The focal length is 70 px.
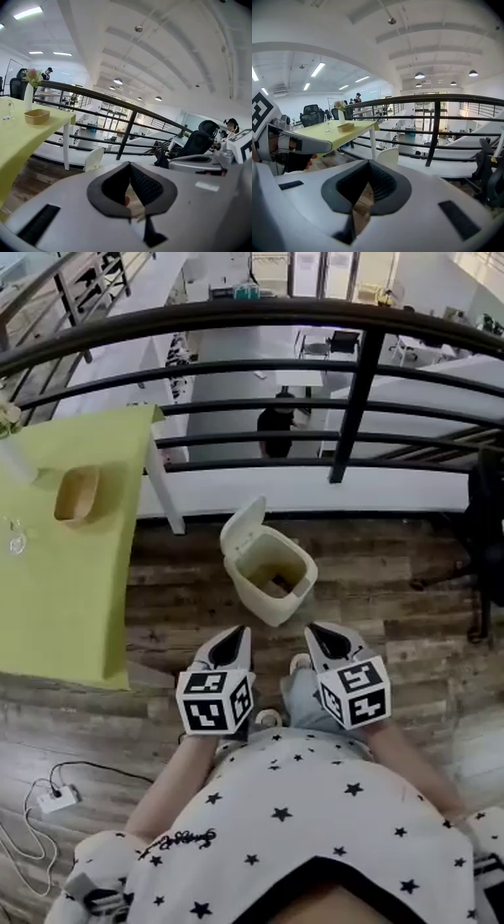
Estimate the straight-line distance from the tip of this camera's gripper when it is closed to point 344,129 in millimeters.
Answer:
570

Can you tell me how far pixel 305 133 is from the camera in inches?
25.51

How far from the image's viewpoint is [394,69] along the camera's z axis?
4.21 metres

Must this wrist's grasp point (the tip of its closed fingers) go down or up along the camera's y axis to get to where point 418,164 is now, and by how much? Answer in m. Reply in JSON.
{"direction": "down", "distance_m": 0.495}

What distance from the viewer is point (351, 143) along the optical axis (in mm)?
1495

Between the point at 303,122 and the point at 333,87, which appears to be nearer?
the point at 303,122

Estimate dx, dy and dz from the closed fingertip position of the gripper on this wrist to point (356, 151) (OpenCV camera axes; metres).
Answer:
(-0.409, 0.475, 1.331)

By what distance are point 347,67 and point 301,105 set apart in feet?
13.69

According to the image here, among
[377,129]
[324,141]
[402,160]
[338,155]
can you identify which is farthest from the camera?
[338,155]

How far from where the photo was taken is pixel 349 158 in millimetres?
1349

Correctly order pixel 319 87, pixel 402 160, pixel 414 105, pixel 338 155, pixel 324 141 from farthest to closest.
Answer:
pixel 414 105
pixel 319 87
pixel 338 155
pixel 402 160
pixel 324 141

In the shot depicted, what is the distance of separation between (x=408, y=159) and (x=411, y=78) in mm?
6204

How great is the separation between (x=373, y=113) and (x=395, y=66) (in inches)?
160.98

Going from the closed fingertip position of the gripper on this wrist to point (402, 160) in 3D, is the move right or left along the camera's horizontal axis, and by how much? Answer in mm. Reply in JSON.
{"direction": "right", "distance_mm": 414}

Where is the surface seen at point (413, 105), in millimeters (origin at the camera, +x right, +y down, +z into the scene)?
(3243, -1880, 6440)

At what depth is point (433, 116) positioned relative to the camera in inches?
27.70

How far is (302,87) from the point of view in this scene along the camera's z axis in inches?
127.69

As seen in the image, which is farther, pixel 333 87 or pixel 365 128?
pixel 333 87

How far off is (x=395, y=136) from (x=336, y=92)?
615.2cm

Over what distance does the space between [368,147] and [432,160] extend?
1046 millimetres

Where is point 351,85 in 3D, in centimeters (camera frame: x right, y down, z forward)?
(-217.9, -349.1, 556.5)

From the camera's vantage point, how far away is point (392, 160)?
1.979 feet

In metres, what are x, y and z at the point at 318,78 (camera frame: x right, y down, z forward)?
(-3.806, -3.196, 3.401)

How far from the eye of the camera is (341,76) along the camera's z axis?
13.613 ft

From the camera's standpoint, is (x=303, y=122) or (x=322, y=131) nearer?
(x=322, y=131)

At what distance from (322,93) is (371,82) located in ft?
13.82

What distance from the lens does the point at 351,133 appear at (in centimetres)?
58.6
